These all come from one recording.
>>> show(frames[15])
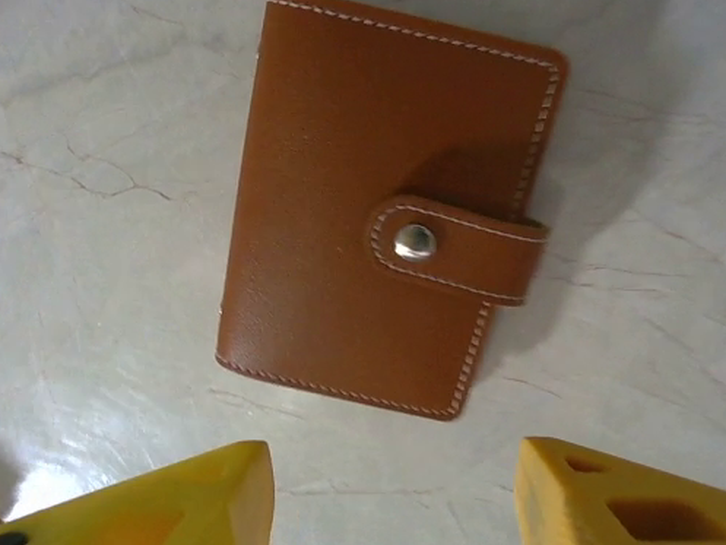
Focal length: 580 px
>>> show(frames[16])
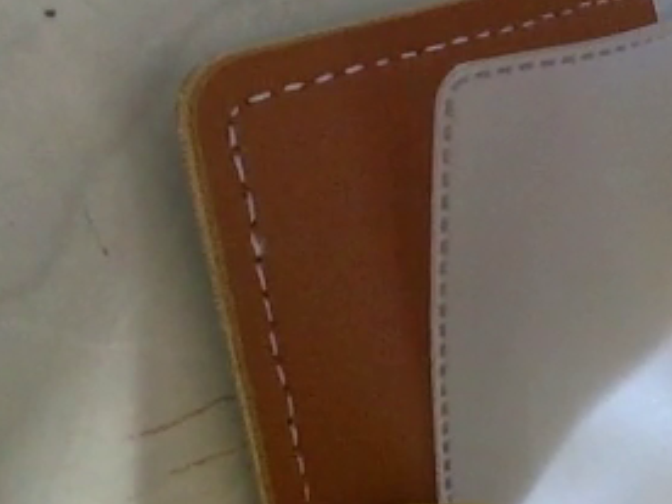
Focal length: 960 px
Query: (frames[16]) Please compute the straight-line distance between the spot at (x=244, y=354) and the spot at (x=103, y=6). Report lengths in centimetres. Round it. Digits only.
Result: 3
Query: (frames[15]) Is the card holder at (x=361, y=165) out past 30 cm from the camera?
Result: no
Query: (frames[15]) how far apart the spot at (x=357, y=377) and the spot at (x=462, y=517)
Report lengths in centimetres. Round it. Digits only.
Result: 7
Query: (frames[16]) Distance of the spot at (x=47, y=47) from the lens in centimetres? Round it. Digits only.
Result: 7
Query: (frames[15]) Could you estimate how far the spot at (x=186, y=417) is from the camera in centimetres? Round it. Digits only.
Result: 20
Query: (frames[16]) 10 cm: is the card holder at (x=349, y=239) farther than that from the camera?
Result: no
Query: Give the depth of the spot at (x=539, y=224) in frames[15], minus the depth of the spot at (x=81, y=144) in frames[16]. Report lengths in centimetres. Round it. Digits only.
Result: 7
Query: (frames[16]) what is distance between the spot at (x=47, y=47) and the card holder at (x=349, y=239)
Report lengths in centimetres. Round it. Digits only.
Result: 3
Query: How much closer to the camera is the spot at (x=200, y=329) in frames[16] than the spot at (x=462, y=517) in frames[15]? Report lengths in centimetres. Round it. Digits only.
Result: 11
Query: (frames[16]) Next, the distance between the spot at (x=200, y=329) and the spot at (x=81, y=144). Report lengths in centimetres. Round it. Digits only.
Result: 2
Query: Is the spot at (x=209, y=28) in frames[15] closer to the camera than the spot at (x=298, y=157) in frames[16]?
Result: no
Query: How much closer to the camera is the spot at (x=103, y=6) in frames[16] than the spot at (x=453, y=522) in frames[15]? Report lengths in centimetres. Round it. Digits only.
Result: 12
